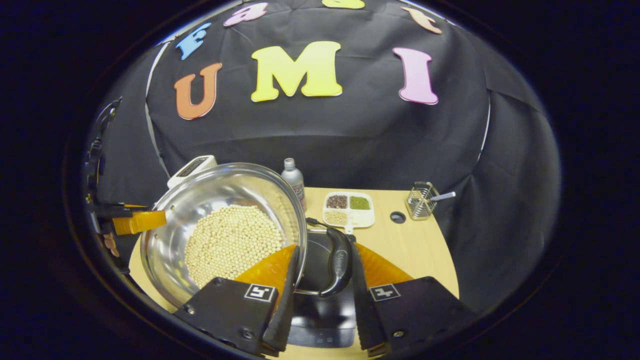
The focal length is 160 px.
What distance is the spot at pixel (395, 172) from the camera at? Roughly 689mm from the viewpoint.
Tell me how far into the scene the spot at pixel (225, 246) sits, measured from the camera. That's 189mm.
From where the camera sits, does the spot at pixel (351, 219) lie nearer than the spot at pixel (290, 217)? No
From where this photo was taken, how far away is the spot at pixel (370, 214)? 479mm.
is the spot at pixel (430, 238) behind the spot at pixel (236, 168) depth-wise Yes
